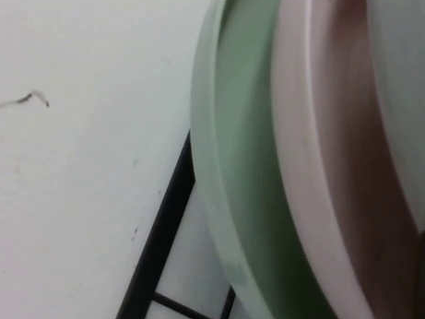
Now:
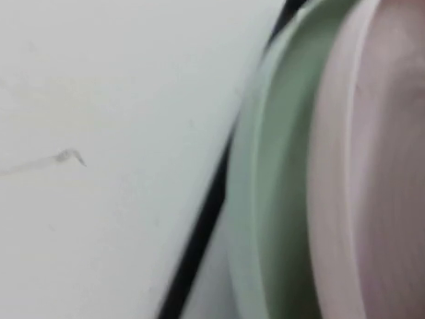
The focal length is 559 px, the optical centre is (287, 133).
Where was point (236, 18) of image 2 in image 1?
out of view
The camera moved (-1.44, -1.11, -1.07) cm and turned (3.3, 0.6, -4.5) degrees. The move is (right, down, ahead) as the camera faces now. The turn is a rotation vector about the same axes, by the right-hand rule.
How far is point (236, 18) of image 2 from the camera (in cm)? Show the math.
Same point in image 1: out of view, so can't triangulate
Depth by eye ≈ 31.9 cm
